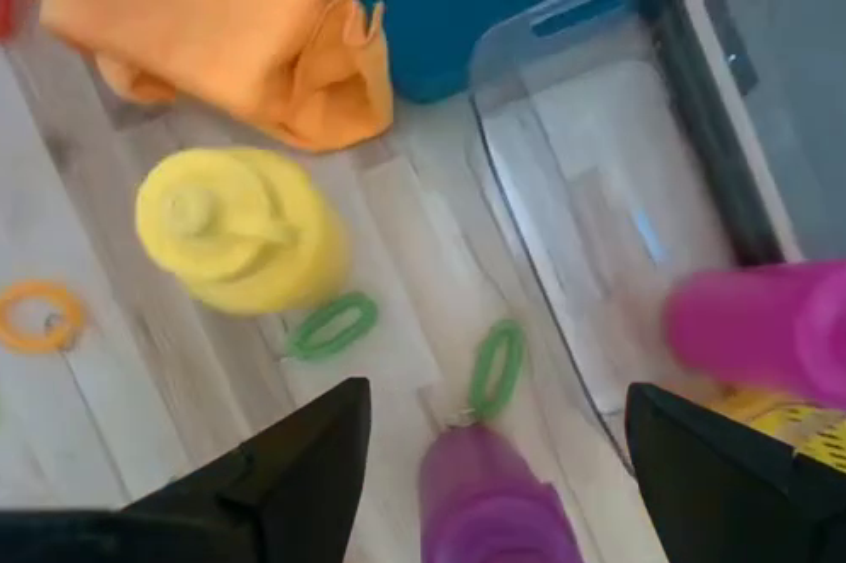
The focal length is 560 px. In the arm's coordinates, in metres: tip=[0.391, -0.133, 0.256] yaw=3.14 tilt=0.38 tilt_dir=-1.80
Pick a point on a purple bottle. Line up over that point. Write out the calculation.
Purple bottle: pixel (496, 514)
Going straight down, the gripper lands at: (429, 341)
Gap right in the image ≈ 0.023 m
Gap up in the image ≈ -0.072 m
Image right, in the arm's axes = (cos(yaw), sin(yaw)) = (cos(3.14), sin(3.14)) = (-1.000, 0.002)
Image up, in the arm's axes = (-sin(yaw), cos(yaw)) = (-0.002, -1.000)
Move = gap right × image right + gap up × image up = 0.023 × (-1.000, 0.002) + (-0.072) × (-0.002, -1.000) = (-0.023, 0.072) m
Target = tip + move = (0.391, -0.133) + (-0.023, 0.072) = (0.368, -0.061) m
Distance to move = √((-0.023)² + 0.072²) = 0.076 m
Lined up already (within 0.02 m)? 0.076 ≥ 0.02, so no
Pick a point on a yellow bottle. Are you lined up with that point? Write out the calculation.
Yellow bottle: pixel (240, 228)
Going straight down, the gripper lands at: (429, 341)
Gap right in the image ≈ -0.073 m
Gap up in the image ≈ 0.046 m
Image right, in the arm's axes = (cos(yaw), sin(yaw)) = (cos(3.14), sin(3.14)) = (-1.000, 0.002)
Image up, in the arm's axes = (-sin(yaw), cos(yaw)) = (-0.002, -1.000)
Move = gap right × image right + gap up × image up = -0.073 × (-1.000, 0.002) + 0.046 × (-0.002, -1.000) = (0.073, -0.046) m
Target = tip + move = (0.391, -0.133) + (0.073, -0.046) = (0.464, -0.179) m
Distance to move = √(0.073² + (-0.046)²) = 0.086 m
Lined up (within 0.02 m)? 0.086 ≥ 0.02, so no
